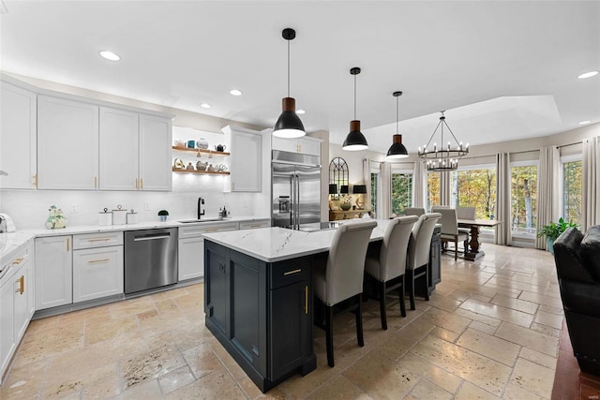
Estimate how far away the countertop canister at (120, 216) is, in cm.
349.4
